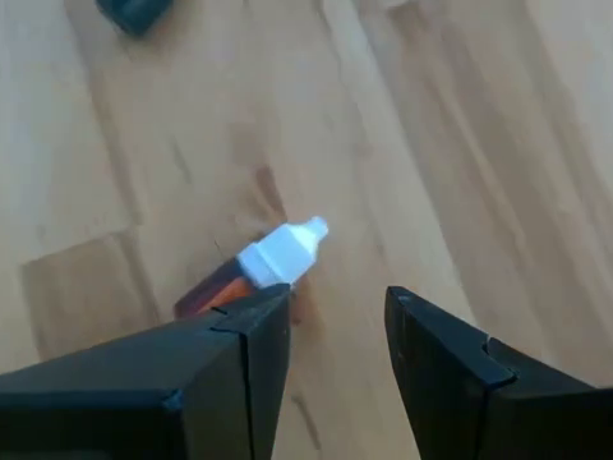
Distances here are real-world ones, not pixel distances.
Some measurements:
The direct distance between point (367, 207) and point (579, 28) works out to 90 millimetres.
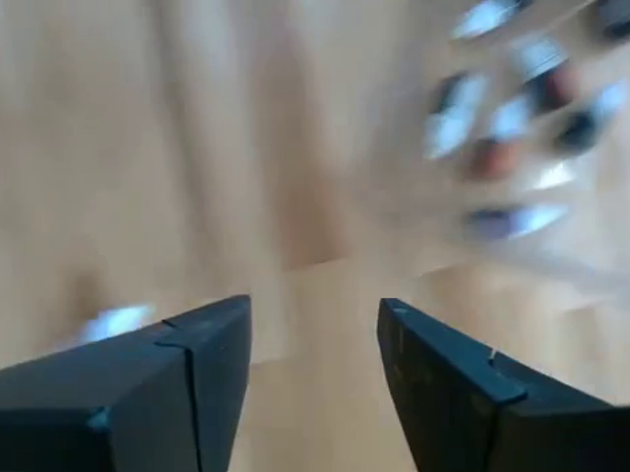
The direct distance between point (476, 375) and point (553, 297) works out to 253 millimetres.
